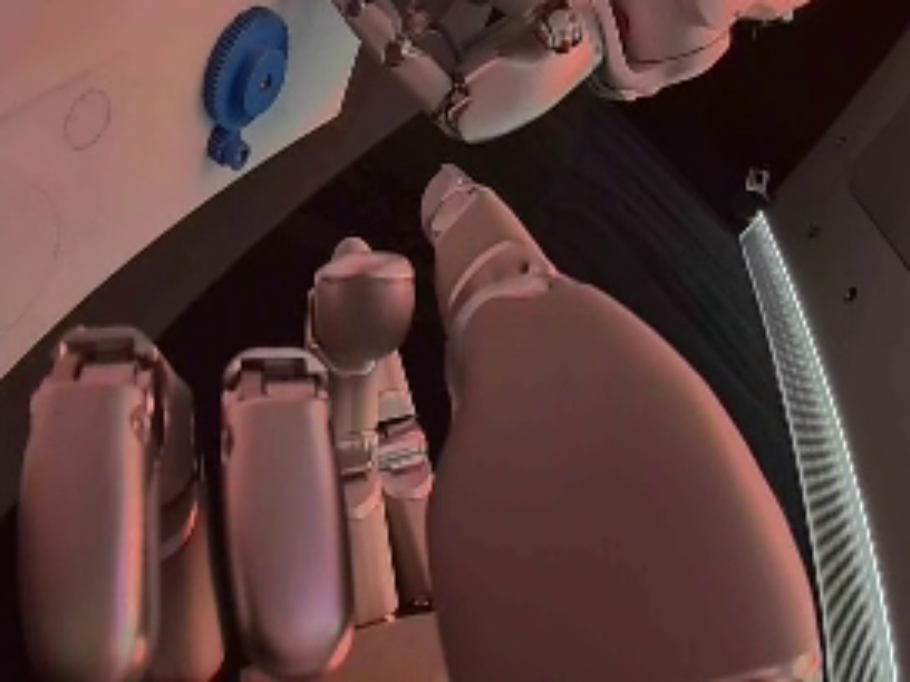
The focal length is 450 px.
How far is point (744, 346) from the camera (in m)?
2.023
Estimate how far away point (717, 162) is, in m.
2.835
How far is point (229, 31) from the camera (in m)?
0.194
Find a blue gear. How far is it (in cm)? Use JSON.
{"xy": [245, 71], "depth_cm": 20.9}
